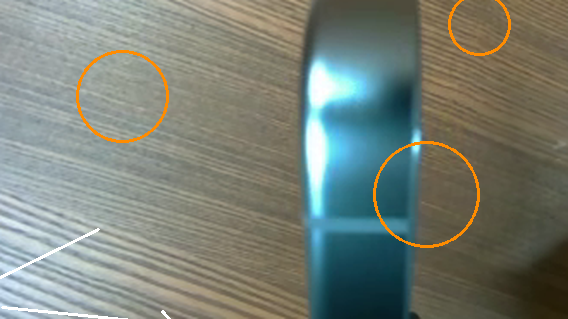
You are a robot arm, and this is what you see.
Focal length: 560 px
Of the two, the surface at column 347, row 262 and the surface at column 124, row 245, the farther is the surface at column 124, row 245.
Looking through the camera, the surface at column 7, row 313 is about 0.325 m away.
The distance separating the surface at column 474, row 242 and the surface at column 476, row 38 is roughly 0.111 m.
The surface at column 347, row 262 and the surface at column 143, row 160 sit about 0.260 m from each other.
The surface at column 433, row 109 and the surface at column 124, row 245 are 0.178 m apart.
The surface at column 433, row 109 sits 0.286 m from the camera.
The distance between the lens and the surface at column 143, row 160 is 0.302 m.
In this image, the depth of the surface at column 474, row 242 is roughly 0.299 m.
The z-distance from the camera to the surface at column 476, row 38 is 0.276 m.
